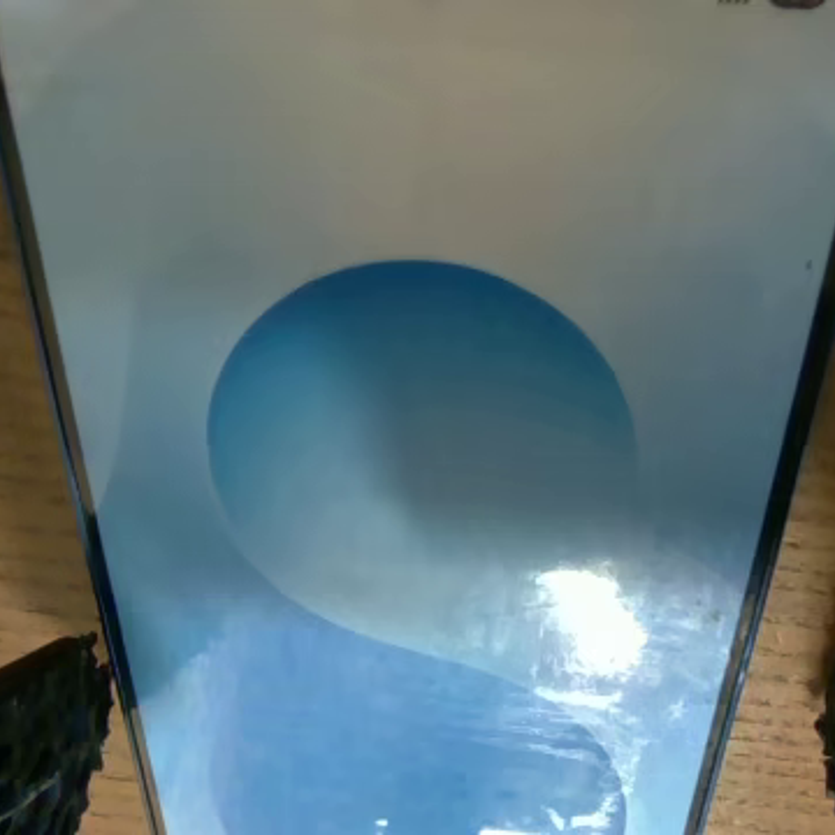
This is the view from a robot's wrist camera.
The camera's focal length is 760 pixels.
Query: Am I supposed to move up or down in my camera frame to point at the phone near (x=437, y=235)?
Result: up
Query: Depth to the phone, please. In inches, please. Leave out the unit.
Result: 2.6
